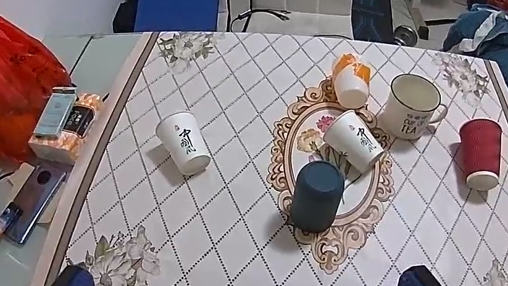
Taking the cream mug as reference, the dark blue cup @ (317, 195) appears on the left side in the photo.
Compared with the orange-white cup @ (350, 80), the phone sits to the left in the photo.
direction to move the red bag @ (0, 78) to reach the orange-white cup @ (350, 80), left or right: right
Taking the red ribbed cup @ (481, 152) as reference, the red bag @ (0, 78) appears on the left side in the photo.
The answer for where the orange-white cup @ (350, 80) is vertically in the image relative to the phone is up.
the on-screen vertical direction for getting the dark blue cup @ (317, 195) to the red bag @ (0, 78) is up
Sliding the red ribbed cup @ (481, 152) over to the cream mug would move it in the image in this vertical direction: up.
